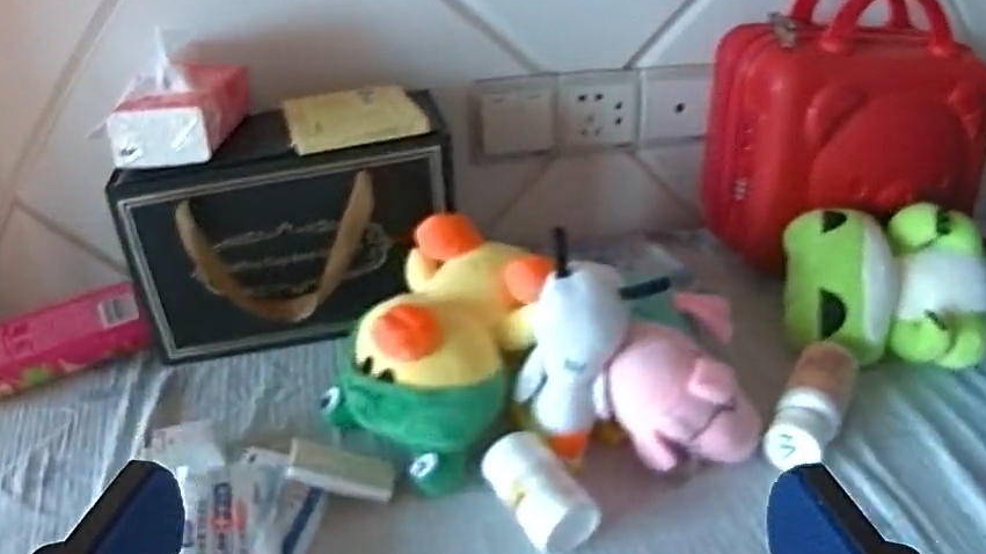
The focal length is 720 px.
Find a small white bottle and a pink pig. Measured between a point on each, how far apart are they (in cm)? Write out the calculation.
Small white bottle: at (541, 493), depth ≈ 42.5 cm
Pink pig: at (684, 400), depth ≈ 44.1 cm
Offset across the image ≈ 10.7 cm
Depth offset = 44.1 − 42.5 = 1.6 cm
Distance = √(offset across the image² + depth offset²) = √(10.7² + 1.6²) = 10.8 cm
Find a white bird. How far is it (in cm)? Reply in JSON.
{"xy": [576, 342], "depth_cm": 45.2}
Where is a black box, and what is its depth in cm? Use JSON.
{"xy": [284, 238], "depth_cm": 55.7}
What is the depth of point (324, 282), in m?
0.572
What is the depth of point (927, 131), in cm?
56.0
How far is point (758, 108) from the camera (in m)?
0.576
